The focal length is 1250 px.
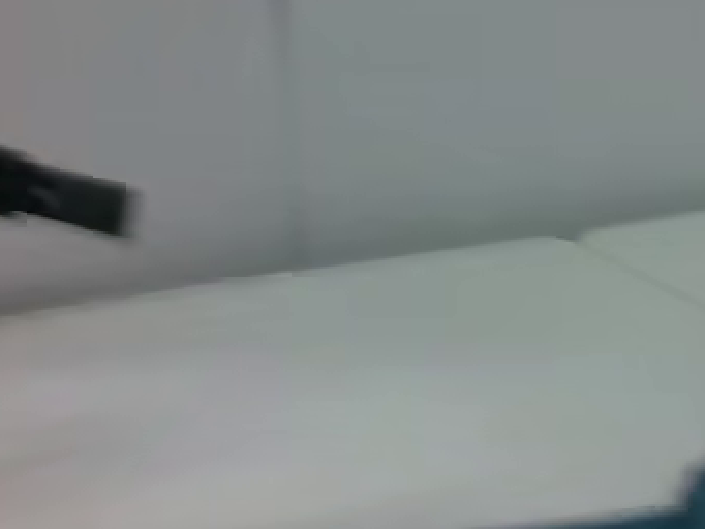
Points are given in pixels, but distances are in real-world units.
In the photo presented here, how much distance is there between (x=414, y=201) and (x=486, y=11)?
0.531 feet

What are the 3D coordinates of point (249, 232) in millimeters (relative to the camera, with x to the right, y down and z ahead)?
(-79, -25, 969)

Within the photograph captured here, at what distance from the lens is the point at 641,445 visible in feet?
2.074

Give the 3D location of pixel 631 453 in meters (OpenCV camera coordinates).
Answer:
(0.139, 0.094, 0.623)

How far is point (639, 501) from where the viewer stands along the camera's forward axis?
57.8 cm

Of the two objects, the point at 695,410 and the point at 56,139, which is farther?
the point at 56,139

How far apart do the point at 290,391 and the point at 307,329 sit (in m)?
0.098

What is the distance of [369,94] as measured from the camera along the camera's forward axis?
962mm

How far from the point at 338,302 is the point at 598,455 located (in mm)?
279

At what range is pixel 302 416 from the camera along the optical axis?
2.264 feet

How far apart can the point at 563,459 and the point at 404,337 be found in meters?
0.187

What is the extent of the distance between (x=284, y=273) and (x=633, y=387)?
0.312 metres

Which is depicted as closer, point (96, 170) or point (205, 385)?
point (205, 385)

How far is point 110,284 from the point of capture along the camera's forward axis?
3.078 ft

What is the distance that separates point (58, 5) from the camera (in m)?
0.869

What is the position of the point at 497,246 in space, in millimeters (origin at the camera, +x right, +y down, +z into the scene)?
(112, -13, 964)

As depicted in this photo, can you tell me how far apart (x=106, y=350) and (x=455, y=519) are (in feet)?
1.016

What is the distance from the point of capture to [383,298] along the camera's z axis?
86.3 cm

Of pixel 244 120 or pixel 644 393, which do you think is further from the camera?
pixel 244 120

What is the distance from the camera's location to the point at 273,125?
37.38 inches

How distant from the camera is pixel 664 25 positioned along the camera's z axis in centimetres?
100.8
